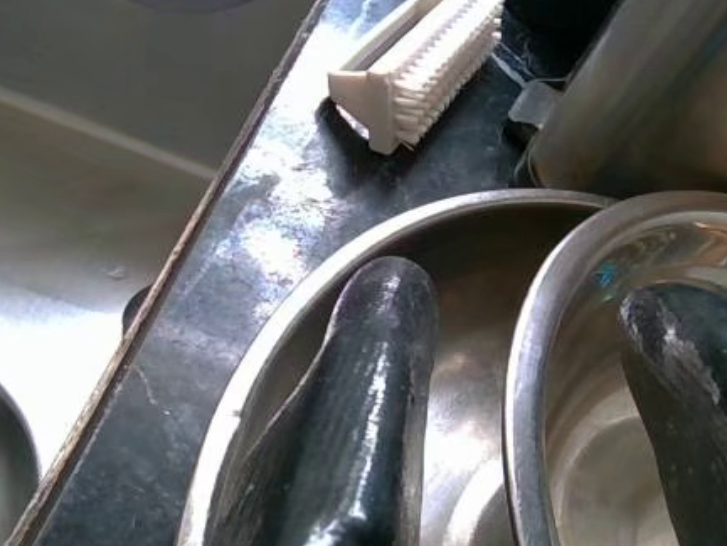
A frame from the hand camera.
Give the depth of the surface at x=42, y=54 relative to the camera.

43.2 cm.

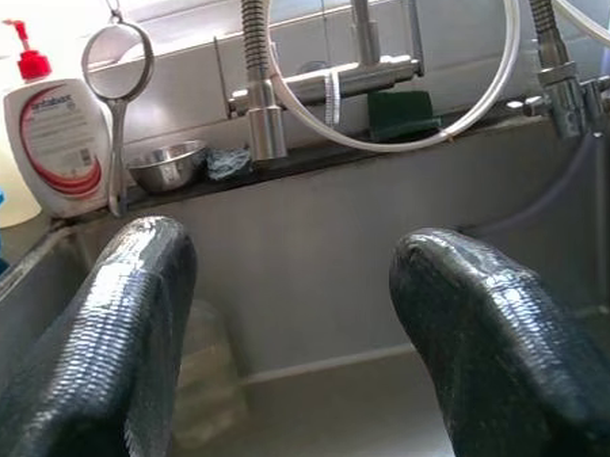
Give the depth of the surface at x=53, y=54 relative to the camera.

51.0 cm.

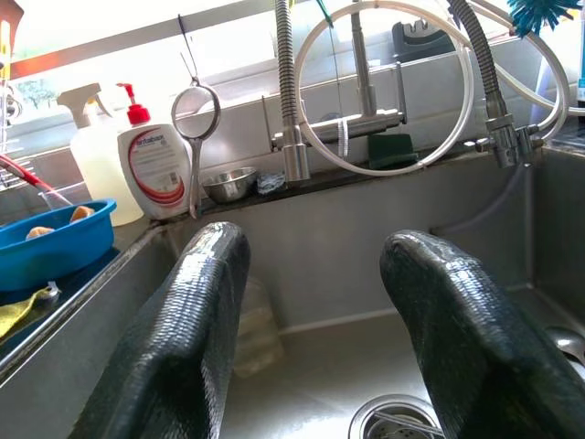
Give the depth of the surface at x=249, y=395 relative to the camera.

49.0 cm.

